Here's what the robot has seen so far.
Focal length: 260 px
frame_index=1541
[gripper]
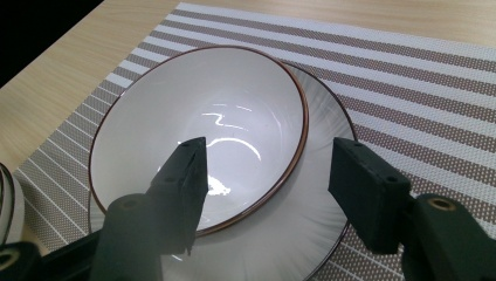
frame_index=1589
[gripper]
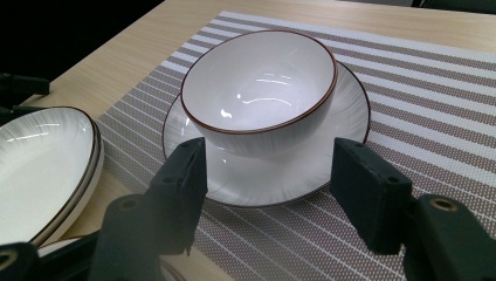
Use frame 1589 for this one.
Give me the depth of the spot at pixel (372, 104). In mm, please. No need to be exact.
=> 241 mm
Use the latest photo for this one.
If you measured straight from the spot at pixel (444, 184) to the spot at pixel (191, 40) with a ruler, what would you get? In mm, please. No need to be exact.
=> 357 mm
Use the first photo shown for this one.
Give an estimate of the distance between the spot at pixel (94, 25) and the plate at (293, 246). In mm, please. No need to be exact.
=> 418 mm
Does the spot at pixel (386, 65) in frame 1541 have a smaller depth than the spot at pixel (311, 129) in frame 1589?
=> no
